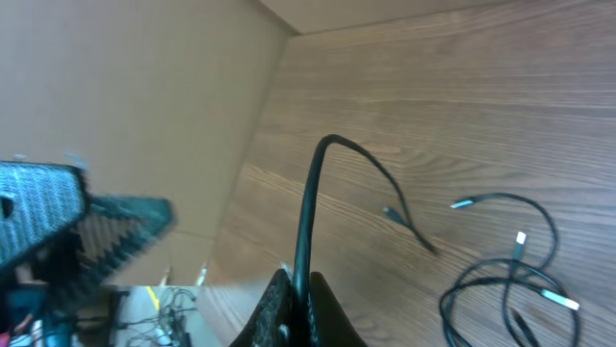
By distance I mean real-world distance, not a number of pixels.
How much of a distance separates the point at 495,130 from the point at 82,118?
2.458 feet

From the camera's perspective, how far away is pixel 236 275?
0.774 metres

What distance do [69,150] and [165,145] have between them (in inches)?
7.34

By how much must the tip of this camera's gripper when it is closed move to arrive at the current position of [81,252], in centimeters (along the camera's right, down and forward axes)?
(-12.2, 0.9, 7.5)

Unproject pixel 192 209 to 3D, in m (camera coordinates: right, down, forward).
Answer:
(-0.296, 0.099, 0.822)

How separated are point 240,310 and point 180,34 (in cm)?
65.9

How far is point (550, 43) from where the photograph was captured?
16.43 inches

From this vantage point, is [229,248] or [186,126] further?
[229,248]

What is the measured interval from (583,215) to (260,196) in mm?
614

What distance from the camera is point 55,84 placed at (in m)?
0.592

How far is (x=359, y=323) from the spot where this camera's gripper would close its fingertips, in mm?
474

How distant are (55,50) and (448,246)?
76.6 cm

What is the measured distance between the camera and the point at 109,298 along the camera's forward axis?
3.824m

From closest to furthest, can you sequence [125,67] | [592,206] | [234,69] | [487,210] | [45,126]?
[592,206] < [487,210] < [45,126] < [125,67] < [234,69]

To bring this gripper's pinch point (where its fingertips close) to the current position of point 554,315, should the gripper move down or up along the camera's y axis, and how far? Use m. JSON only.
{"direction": "down", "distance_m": 0.125}

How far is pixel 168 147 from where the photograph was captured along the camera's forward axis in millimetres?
753

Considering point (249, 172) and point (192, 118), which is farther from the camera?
point (249, 172)

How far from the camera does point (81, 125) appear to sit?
0.631 m

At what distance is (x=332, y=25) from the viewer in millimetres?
740

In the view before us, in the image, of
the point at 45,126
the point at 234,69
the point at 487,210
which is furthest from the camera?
the point at 234,69

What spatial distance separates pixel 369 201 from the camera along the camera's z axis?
1.822 feet

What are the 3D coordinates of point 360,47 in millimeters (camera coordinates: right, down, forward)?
(119, -268, 672)

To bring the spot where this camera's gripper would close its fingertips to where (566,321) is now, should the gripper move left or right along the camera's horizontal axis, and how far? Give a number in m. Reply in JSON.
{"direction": "right", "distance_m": 0.285}

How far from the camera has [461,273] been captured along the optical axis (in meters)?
0.422

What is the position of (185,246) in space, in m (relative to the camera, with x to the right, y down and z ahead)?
(-0.319, 0.197, 0.828)

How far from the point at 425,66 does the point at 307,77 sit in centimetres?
31.2

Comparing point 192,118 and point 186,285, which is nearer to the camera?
point 192,118
